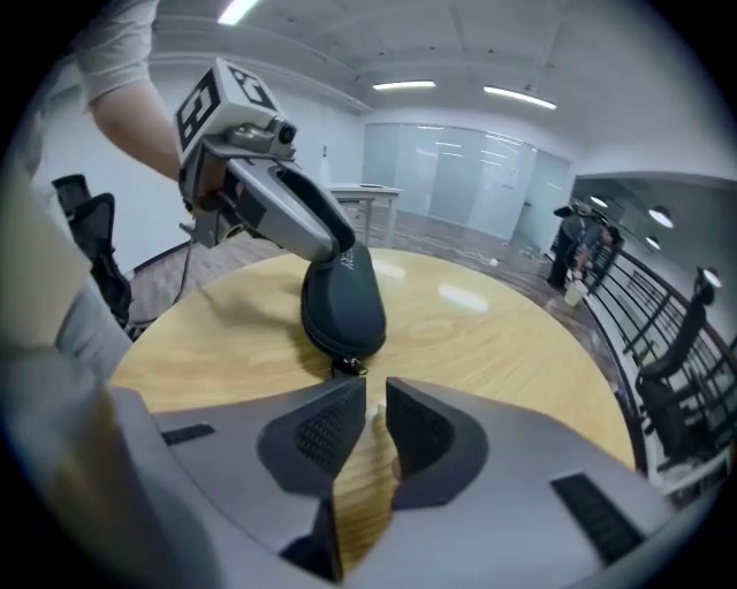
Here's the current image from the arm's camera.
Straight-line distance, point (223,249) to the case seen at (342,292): 109.6 in.
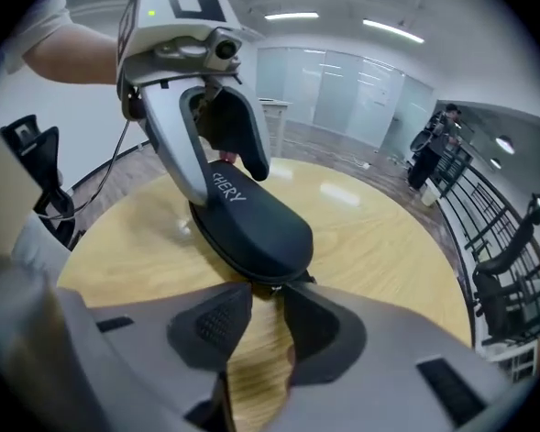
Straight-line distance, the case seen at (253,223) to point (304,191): 5.4 in.
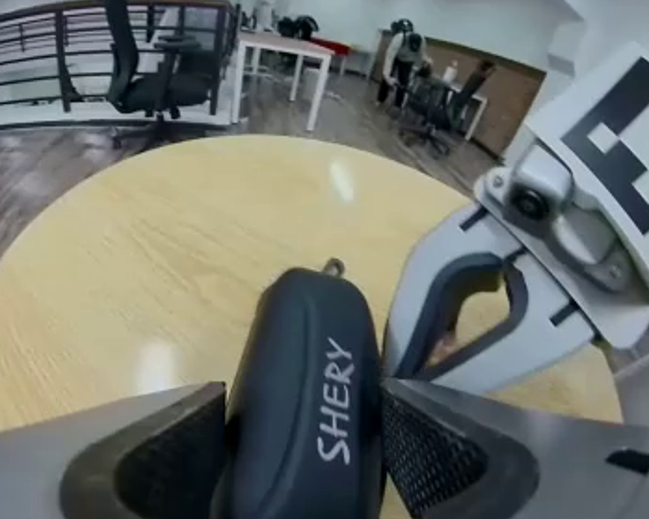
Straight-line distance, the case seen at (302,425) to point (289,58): 195.4 in.
